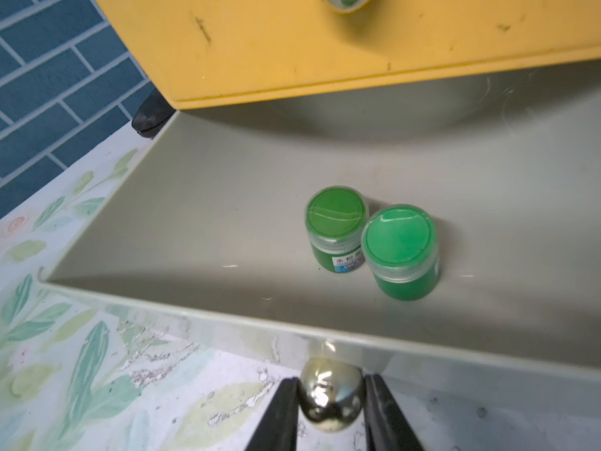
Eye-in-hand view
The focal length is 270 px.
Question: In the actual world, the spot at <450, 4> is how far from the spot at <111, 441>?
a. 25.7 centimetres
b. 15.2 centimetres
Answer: a

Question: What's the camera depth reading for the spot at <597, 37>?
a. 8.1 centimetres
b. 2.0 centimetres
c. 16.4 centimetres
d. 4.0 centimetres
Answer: a

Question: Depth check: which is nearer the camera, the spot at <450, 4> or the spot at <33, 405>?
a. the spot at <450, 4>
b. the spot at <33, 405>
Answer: a

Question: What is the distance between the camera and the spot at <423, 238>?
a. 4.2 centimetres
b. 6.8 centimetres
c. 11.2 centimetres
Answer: c

